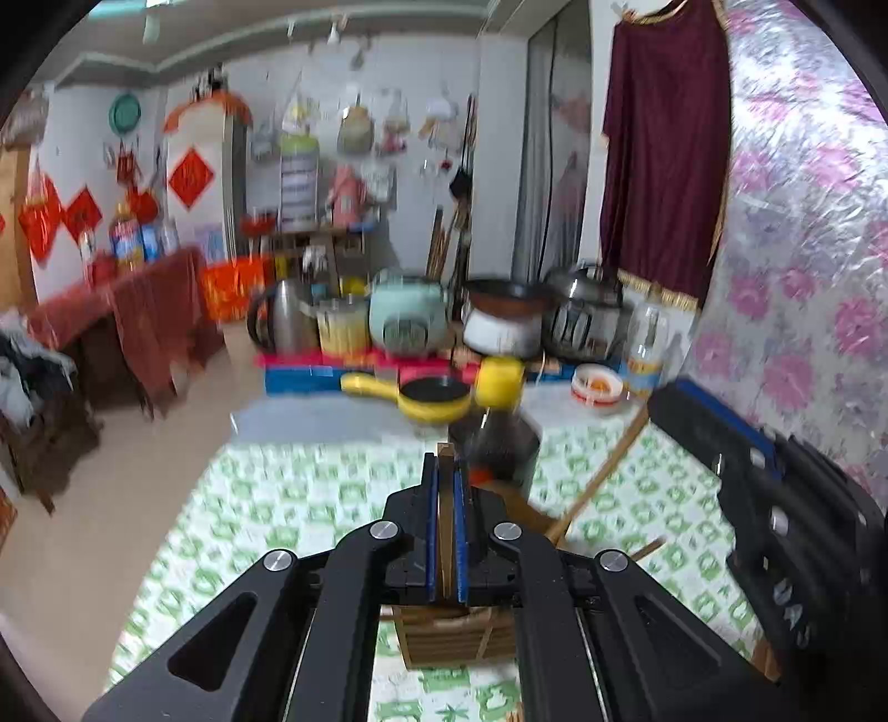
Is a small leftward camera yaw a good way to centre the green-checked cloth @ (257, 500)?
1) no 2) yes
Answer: 2
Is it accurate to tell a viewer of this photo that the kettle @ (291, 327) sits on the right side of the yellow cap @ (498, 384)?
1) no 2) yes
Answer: 1
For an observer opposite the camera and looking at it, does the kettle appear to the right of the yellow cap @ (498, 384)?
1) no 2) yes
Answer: 2
